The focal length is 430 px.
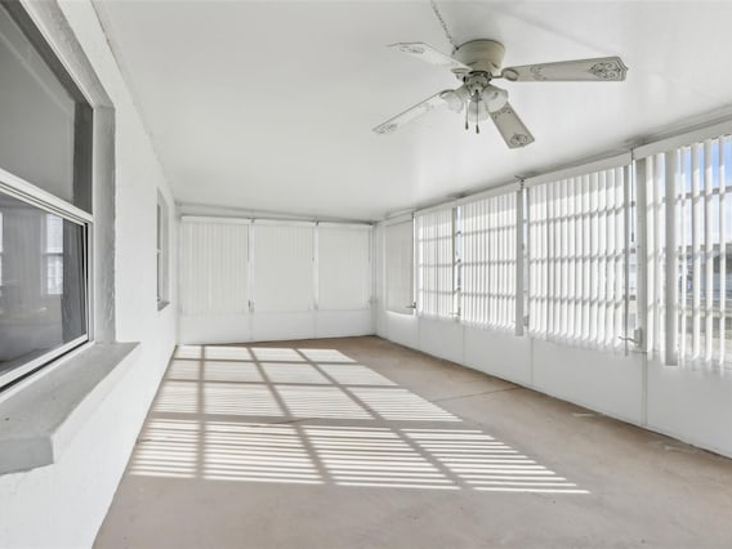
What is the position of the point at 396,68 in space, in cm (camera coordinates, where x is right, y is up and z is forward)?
(18, 124, 259)

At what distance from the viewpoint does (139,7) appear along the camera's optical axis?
205cm

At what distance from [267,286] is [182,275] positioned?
1.61 m

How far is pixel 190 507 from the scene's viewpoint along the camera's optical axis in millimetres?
2590

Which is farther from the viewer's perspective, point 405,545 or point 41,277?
point 405,545

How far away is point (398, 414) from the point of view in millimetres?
4345

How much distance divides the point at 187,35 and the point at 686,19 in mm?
2482

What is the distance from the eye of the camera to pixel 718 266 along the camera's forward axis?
3.32 m

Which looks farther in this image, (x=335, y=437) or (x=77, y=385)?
(x=335, y=437)

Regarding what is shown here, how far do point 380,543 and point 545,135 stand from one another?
3.42 meters

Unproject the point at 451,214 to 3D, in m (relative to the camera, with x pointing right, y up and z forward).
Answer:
(1.36, 0.95, 6.79)

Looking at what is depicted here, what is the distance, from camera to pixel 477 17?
2.06m

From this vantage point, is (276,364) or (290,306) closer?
(276,364)

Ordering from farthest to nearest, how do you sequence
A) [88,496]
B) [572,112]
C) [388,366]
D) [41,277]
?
[388,366]
[572,112]
[88,496]
[41,277]

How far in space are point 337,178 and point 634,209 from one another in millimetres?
3380

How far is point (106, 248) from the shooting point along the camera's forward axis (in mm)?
2394

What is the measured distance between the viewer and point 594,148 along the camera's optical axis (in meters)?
4.19

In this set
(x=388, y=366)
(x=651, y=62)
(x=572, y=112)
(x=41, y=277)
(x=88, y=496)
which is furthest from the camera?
(x=388, y=366)

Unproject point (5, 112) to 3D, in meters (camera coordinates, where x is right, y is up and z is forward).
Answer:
(-1.12, 0.50, 1.35)

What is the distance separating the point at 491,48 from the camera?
7.41 ft

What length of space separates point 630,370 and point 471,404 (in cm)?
158

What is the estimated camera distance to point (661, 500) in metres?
2.69

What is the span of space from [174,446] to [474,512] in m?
2.37
